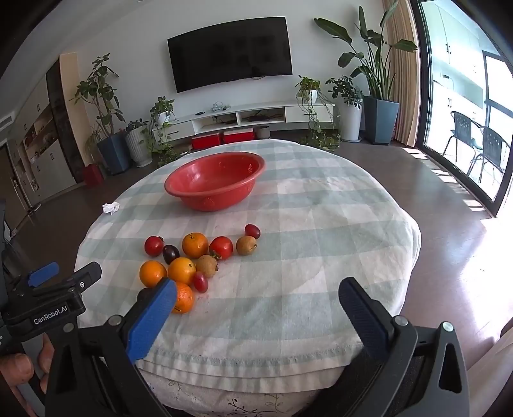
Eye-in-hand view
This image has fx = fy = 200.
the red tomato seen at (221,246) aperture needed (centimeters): 3.2
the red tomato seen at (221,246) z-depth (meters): 0.248
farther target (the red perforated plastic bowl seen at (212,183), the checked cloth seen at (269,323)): red perforated plastic bowl
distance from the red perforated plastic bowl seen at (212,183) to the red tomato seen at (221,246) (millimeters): 225
